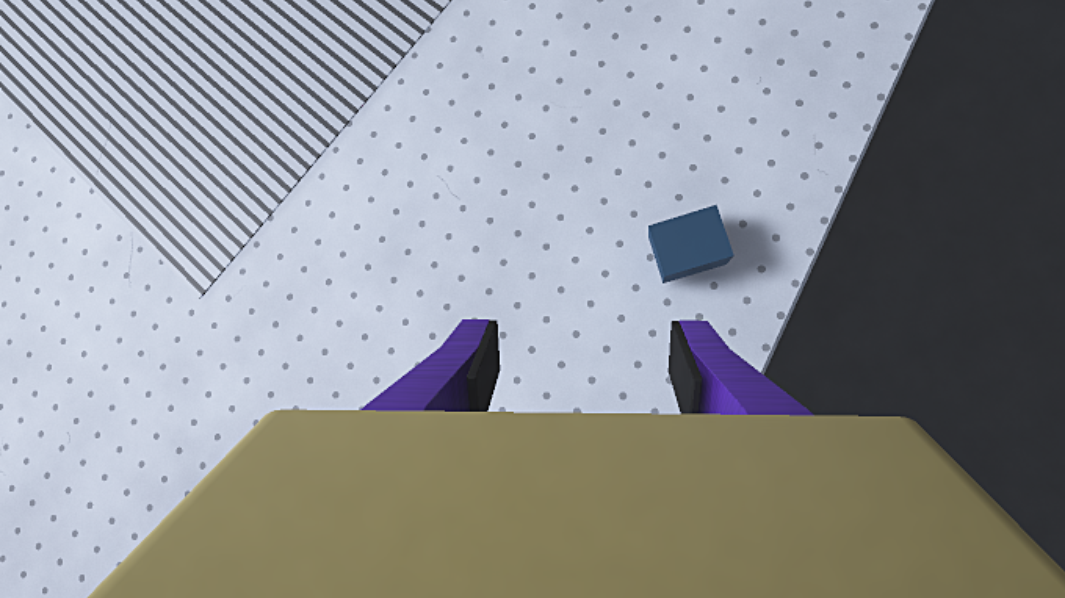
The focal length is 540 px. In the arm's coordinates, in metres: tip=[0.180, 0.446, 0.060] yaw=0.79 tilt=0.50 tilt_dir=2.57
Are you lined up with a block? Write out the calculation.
Block: pixel (689, 243)
Spot straight below the gripper: (610, 350)
Gap right in the image ≈ 0.039 m
Gap up in the image ≈ 0.050 m
Image right, in the arm's axes = (cos(yaw), sin(yaw)) = (cos(0.79), sin(0.79)) = (0.704, 0.710)
Image up, in the arm's axes = (-sin(yaw), cos(yaw)) = (-0.710, 0.704)
Move = gap right × image right + gap up × image up = 0.039 × (0.704, 0.710) + 0.050 × (-0.710, 0.704) = (-0.008, 0.063) m
Target = tip + move = (0.180, 0.446) + (-0.008, 0.063) = (0.172, 0.509) m
Length of the move = √((-0.008)² + 0.063²) = 0.064 m
Lined up (within 0.02 m)? 0.064 ≥ 0.02, so no
